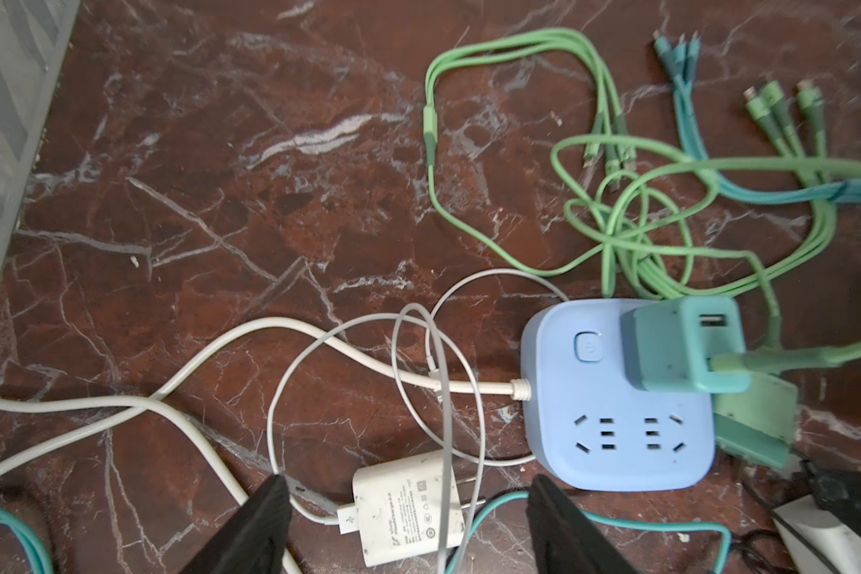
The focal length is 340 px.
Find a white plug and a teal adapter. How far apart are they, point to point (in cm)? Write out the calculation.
White plug: at (395, 509), depth ≈ 19.1 cm
Teal adapter: at (688, 329), depth ≈ 15.0 cm
Offset in the image plane ≈ 16.3 cm
Depth offset = 19.1 - 15.0 = 4.1 cm
Straight-line distance = sqrt(offset in the image plane^2 + depth offset^2) = sqrt(16.3^2 + 4.1^2) = 16.8 cm
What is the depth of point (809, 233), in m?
0.233
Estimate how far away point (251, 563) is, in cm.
7.4
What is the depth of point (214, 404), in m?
0.230
